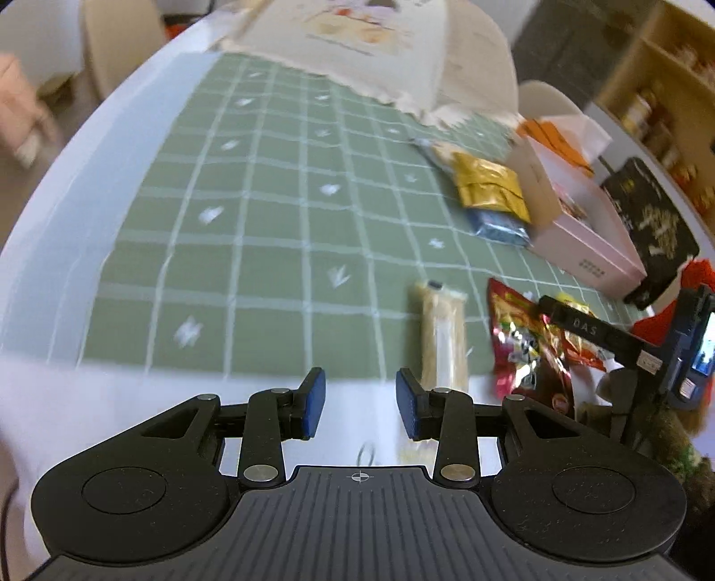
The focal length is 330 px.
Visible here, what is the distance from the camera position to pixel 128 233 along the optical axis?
196 millimetres

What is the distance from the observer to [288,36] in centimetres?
42.4

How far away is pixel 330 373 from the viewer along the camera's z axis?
0.20 metres

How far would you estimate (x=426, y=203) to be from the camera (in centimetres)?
32.6

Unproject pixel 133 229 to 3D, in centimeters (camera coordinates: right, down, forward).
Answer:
(-16.3, -4.8, 20.0)

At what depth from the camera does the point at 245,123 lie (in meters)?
0.30

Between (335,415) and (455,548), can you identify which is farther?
(335,415)

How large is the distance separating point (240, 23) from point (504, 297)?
654mm

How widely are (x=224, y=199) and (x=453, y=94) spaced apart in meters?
0.60

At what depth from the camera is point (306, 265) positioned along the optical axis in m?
0.23

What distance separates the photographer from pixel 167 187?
0.23 metres

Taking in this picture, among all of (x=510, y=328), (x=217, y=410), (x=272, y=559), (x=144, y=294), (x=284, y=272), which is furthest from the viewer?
(x=510, y=328)

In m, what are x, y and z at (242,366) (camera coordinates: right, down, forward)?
(-0.066, 0.041, 0.179)

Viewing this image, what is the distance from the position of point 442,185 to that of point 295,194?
17.6 centimetres

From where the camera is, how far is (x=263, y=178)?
0.27m

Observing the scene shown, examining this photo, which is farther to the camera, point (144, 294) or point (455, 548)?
point (144, 294)

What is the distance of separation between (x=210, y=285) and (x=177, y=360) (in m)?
0.05

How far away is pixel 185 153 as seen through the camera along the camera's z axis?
257 mm

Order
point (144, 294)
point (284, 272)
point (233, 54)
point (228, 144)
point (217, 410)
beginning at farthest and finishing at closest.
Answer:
1. point (233, 54)
2. point (228, 144)
3. point (284, 272)
4. point (144, 294)
5. point (217, 410)

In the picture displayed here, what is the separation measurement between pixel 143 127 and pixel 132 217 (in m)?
0.14

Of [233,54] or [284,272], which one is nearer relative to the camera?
[284,272]

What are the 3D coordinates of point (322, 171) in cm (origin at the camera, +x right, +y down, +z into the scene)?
(-3.3, -11.5, 29.7)

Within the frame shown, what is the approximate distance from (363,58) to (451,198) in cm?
29.8
